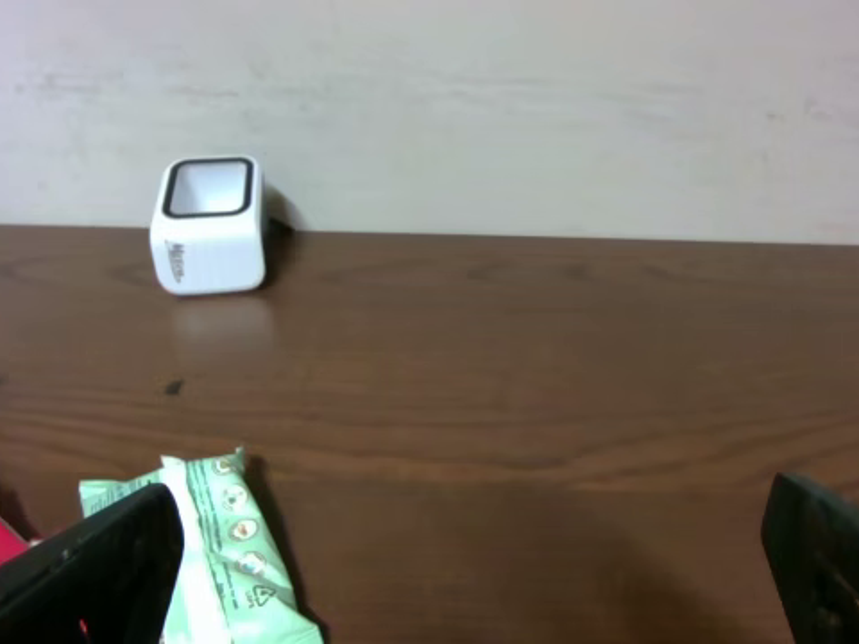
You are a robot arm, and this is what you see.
Measured along the approach axis, the fingertips are short of the packet located at (235, 601) by 9.1 cm.
Measured sideways from the fingers, the position of the packet located at (235, 601) is 9.2 cm left.
In the camera picture, the vertical way to aim at the packet located at (235, 601) is down.
